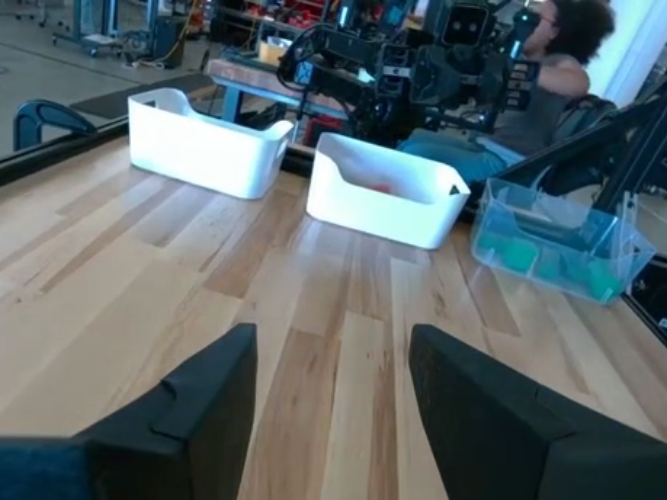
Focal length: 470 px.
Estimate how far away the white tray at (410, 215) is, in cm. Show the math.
Real size ≈ 17.9 cm
Edges: (312, 172), (458, 213)
Apparent size = √((458 - 312)² + (213 - 172)²) = 152 px
Distance = focal length × real size / apparent size = 470 × 17.9 / 152 = 55.3 cm
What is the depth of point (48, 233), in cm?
41.8
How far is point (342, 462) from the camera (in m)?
0.28
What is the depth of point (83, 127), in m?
0.60
